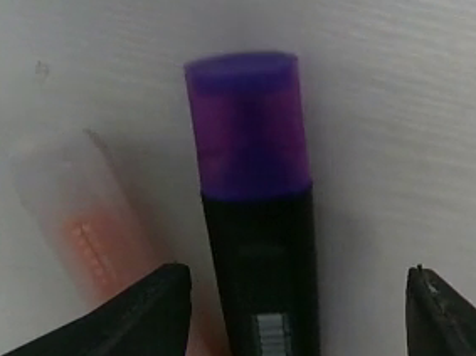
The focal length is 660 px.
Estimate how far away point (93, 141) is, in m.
0.168
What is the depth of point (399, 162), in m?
0.173
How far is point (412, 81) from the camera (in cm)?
16.4
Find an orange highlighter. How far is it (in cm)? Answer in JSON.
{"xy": [64, 177], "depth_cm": 17.1}
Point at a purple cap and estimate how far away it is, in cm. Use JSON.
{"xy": [243, 93], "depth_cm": 14.7}
